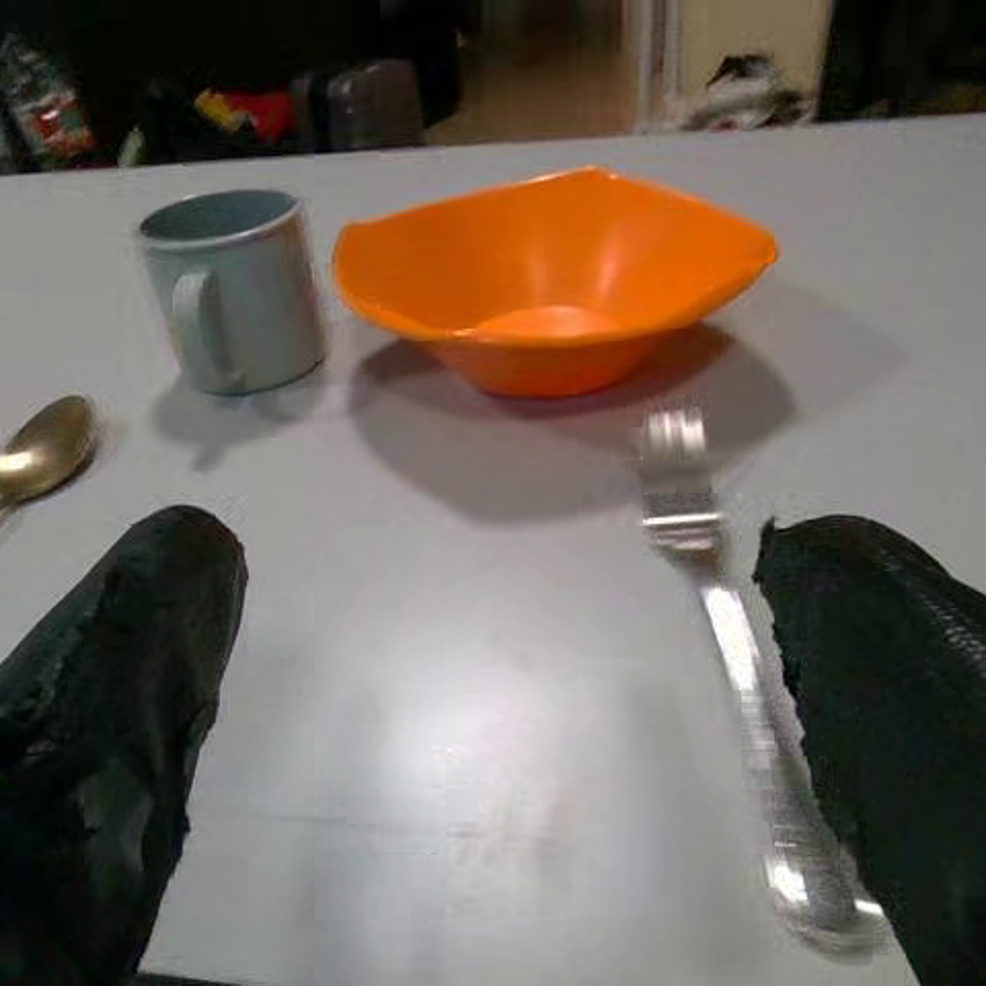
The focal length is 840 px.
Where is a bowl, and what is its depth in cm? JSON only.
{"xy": [539, 286], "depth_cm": 43.4}
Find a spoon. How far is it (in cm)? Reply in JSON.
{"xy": [50, 450], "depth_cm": 36.3}
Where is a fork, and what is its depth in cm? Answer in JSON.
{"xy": [818, 894], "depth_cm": 19.0}
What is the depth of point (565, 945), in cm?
18.8
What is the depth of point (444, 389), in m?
0.391
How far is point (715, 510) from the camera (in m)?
0.301
